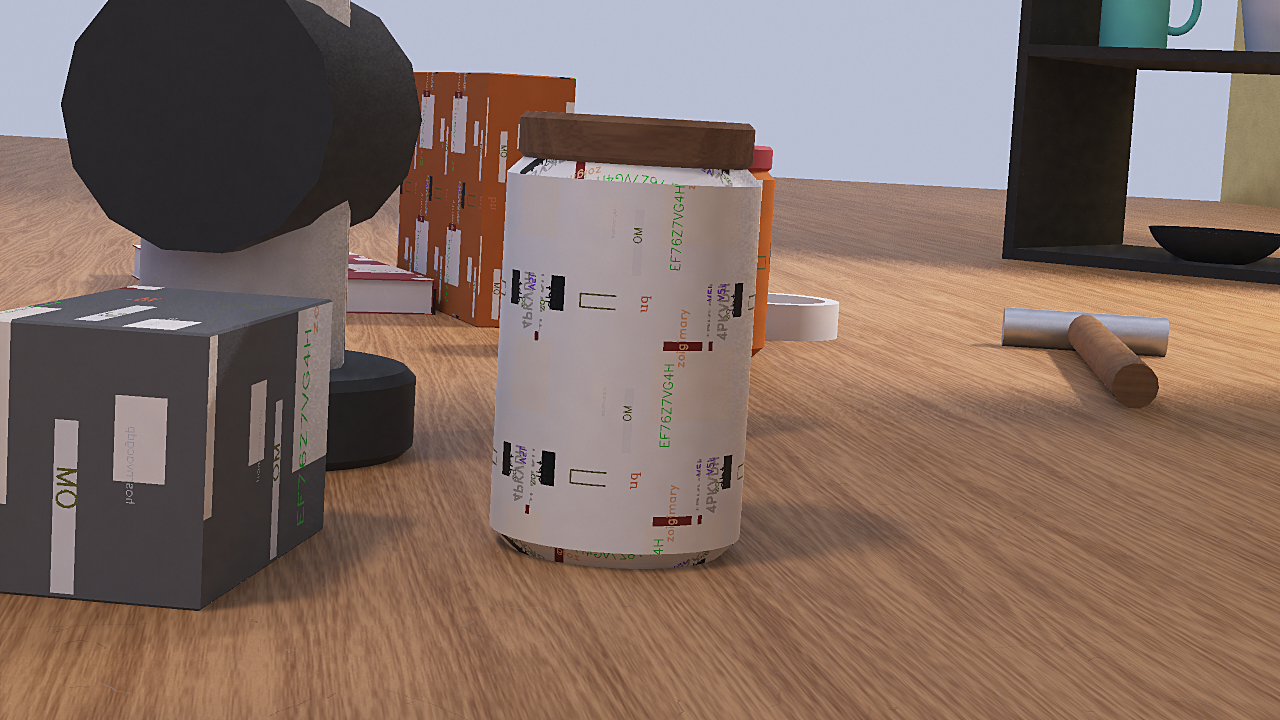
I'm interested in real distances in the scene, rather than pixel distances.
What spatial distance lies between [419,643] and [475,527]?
16.5 centimetres

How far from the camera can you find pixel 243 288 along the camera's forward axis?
2.758ft

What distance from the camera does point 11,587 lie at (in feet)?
1.99

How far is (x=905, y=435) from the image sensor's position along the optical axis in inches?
40.54

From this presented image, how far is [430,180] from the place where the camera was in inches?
60.32

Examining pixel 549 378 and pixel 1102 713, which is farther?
pixel 549 378

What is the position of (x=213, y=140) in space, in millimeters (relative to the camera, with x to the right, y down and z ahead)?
(-160, -82, 816)

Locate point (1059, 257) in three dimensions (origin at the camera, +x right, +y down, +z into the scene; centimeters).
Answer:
(48.4, -11.8, 251.0)

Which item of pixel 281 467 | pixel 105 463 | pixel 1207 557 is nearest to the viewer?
pixel 105 463

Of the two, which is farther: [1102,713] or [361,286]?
[361,286]

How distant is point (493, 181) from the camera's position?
140.3cm

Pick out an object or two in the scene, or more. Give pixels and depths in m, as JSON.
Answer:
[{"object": "hammer", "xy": [1097, 345], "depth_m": 1.307}, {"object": "jar", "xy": [625, 340], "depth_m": 0.677}]

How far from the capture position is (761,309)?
132.5 cm

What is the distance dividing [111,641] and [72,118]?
0.32 m

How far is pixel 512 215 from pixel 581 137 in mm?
38

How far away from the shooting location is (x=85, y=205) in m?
2.54

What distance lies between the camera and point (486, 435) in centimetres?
95.3

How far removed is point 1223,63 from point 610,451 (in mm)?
1882
